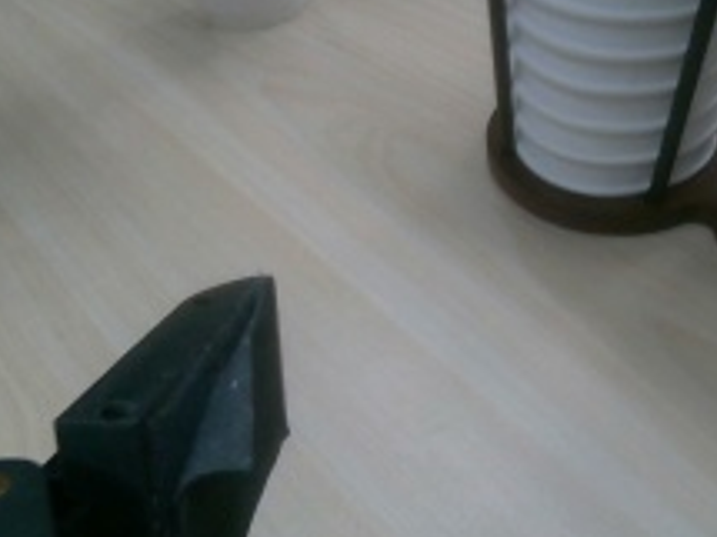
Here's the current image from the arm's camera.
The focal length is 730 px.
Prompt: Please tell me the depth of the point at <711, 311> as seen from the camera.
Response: 23.9 cm.

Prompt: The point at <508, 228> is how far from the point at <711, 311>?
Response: 8.5 cm.

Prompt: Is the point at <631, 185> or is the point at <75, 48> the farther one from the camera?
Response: The point at <75, 48>.

